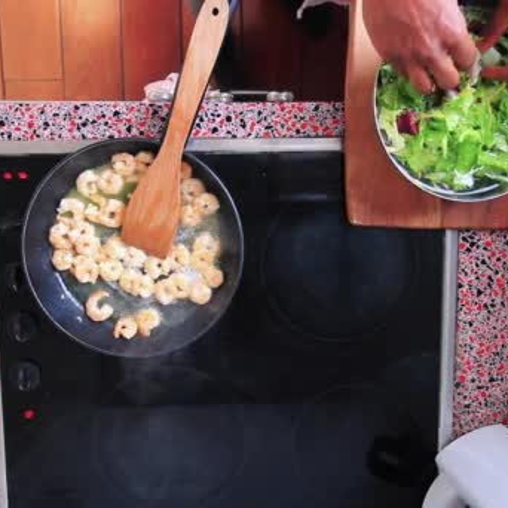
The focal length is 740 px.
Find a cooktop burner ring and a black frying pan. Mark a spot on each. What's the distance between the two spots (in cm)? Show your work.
Cooktop burner ring: at (333, 274), depth ~ 83.6 cm
Black frying pan: at (72, 305), depth ~ 81.1 cm
Offset in the image plane ~ 29.1 cm
Depth offset = 83.6 - 81.1 = 2.5 cm
Distance = sqrt(offset in the image plane**2 + depth offset**2) = sqrt(29.1**2 + 2.5**2) = 29.2 cm
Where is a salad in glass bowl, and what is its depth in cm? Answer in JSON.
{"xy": [471, 127], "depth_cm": 74.3}
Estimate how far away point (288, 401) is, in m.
0.849
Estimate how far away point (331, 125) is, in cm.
81.2
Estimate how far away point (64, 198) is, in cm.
80.1
